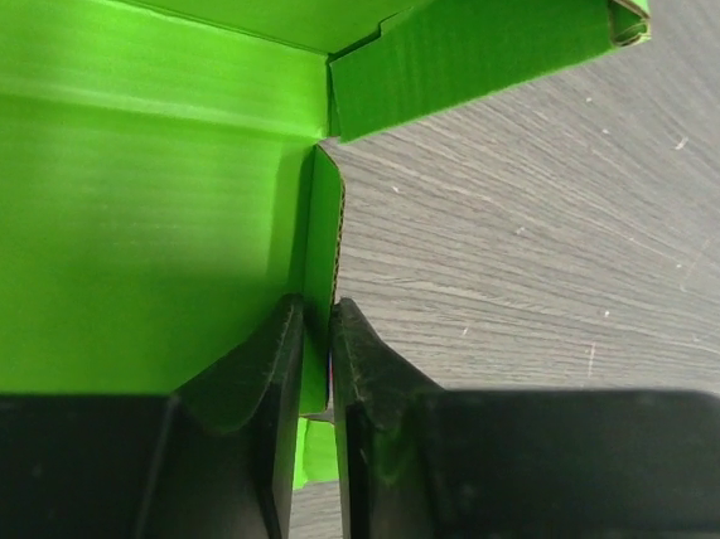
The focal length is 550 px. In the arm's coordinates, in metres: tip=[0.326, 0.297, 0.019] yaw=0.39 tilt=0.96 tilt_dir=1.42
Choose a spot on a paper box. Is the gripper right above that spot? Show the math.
Paper box: pixel (48, 224)
Where the gripper would land: (312, 309)
Gap right in the picture ≈ -0.064 m
Gap up in the picture ≈ 0.025 m
Picture right, in the arm's axes = (cos(yaw), sin(yaw)) = (cos(0.39), sin(0.39)) = (0.925, 0.380)
Picture up, in the arm's axes = (-sin(yaw), cos(yaw)) = (-0.380, 0.925)
Move = gap right · picture right + gap up · picture up = -0.064 · (0.925, 0.380) + 0.025 · (-0.380, 0.925) = (-0.069, -0.001) m
Target = tip + move = (0.326, 0.297) + (-0.069, -0.001) = (0.257, 0.296) m
Distance to move = √((-0.069)² + (-0.001)²) = 0.069 m
Lined up (within 0.02 m)? 0.069 ≥ 0.02, so no
